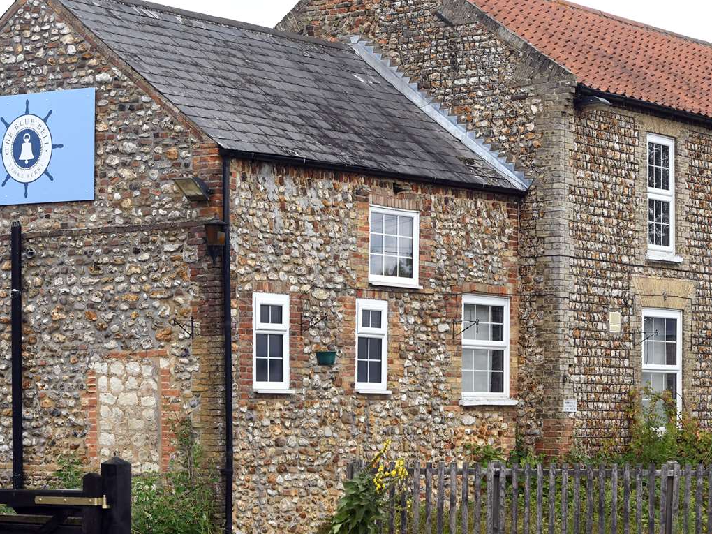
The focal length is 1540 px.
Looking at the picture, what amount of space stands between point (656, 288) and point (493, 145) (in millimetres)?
3560

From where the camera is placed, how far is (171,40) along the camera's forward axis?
2167cm

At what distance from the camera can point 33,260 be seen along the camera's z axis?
20659 millimetres

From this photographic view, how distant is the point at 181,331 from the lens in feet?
62.3

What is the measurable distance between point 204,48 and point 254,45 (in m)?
1.48

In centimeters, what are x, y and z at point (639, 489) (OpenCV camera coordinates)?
(304, 240, 1646)

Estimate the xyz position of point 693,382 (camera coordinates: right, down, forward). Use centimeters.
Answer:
(549, 187, 2488)

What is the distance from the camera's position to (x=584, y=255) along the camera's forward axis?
23.2m

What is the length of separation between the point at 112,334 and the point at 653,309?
920 centimetres

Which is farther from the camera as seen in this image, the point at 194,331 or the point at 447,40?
the point at 447,40

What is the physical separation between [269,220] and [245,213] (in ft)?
1.39

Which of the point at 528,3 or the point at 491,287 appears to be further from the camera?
the point at 528,3

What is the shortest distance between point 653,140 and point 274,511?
9.58 meters

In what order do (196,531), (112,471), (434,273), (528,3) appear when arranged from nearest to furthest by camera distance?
(112,471) < (196,531) < (434,273) < (528,3)

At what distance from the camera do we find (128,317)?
1954 cm

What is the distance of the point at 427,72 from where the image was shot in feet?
81.0

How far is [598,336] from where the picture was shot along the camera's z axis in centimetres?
2328

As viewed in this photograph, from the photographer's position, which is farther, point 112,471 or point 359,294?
point 359,294

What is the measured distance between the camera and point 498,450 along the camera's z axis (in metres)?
22.3

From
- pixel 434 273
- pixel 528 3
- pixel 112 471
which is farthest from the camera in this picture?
pixel 528 3

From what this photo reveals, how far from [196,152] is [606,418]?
26.4ft

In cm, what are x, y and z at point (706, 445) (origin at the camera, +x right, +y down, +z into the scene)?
(539, 275, 2351)

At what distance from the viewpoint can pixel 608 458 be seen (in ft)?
74.9
